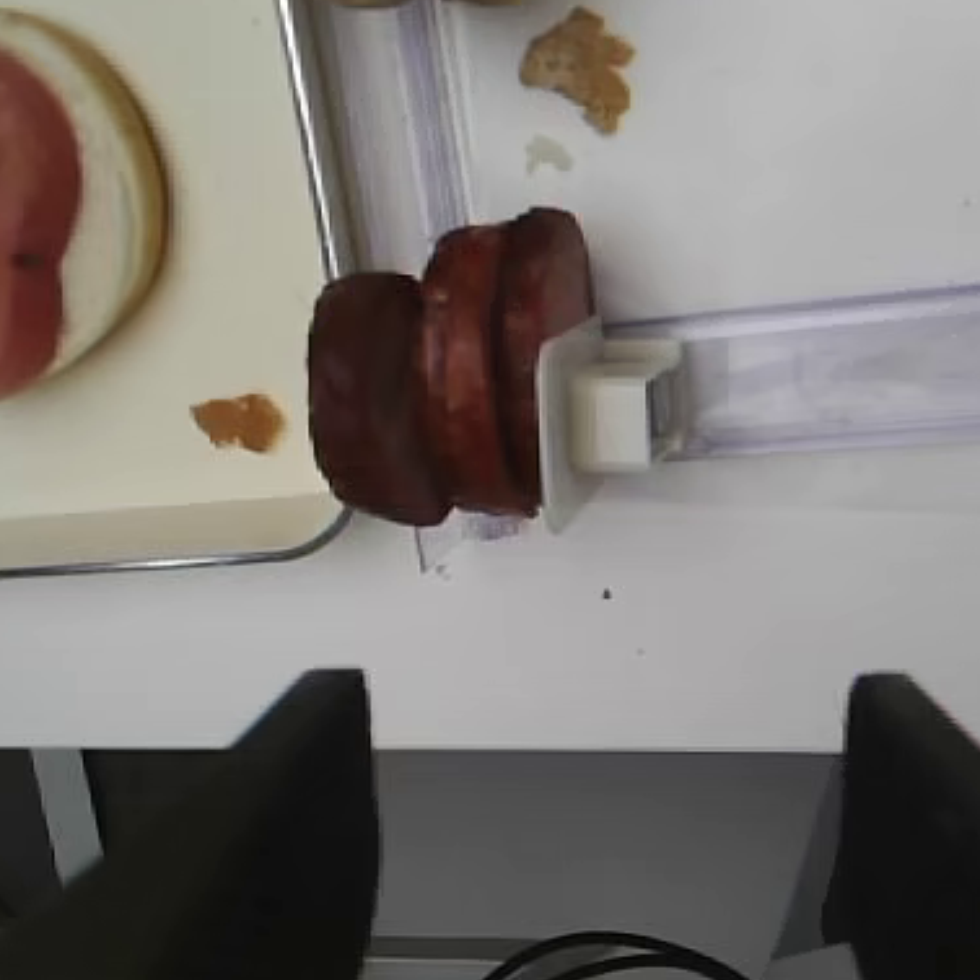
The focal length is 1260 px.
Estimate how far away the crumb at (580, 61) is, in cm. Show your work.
True size ≈ 2.4 cm
Endpoints: (540, 36), (628, 91)
Apparent size = √((628 − 540)² + (91 − 36)²) = 104 px
Depth = focal length × true size / apparent size = 1260 × 2.4 / 104 = 29.1 cm
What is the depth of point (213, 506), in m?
0.333
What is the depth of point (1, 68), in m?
0.302
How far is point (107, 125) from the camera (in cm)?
30.4
